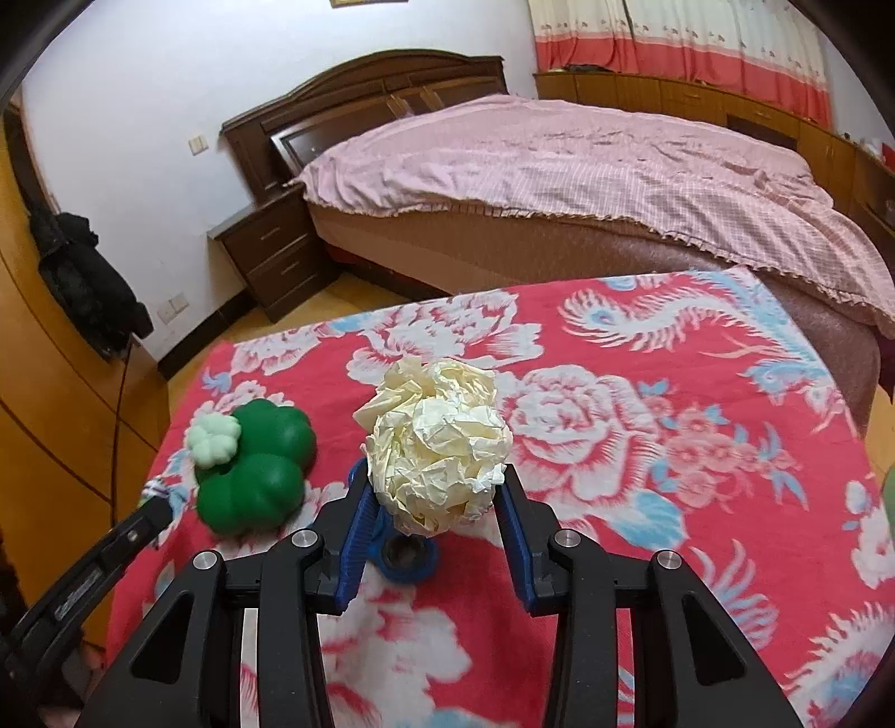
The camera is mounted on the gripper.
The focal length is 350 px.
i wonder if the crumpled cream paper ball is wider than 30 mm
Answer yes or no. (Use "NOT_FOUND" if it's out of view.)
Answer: yes
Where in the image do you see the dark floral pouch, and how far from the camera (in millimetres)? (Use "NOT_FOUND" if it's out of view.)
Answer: NOT_FOUND
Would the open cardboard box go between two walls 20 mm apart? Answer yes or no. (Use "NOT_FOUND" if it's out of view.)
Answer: NOT_FOUND
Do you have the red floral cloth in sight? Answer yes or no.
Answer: yes
